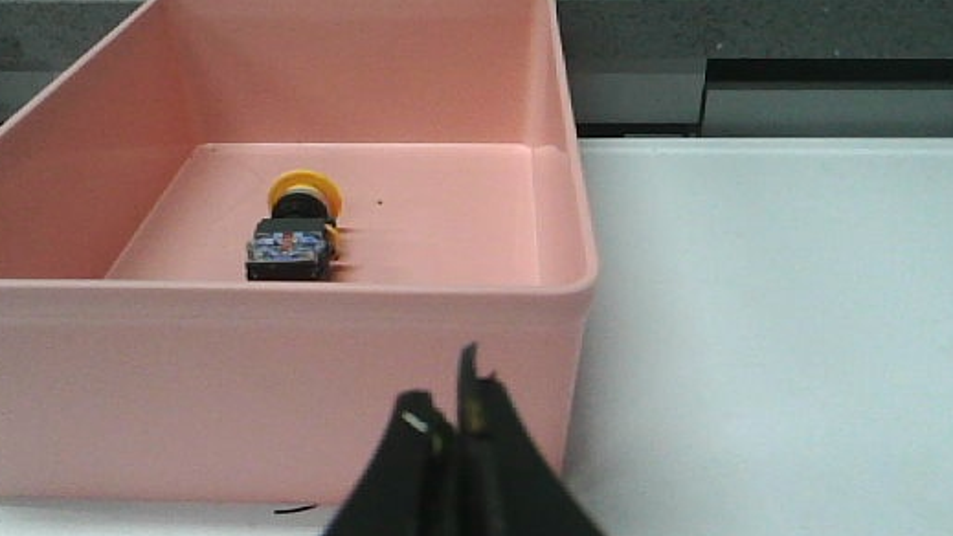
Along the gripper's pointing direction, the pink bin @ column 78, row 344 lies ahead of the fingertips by 155 mm.
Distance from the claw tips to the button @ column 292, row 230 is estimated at 326 mm.
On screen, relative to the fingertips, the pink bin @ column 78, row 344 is higher.
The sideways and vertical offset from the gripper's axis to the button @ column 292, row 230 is 74 mm left and 90 mm down.
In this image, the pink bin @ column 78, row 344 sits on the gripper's left.
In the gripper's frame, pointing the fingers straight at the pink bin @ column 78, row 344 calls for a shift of 117 mm left and 70 mm down.
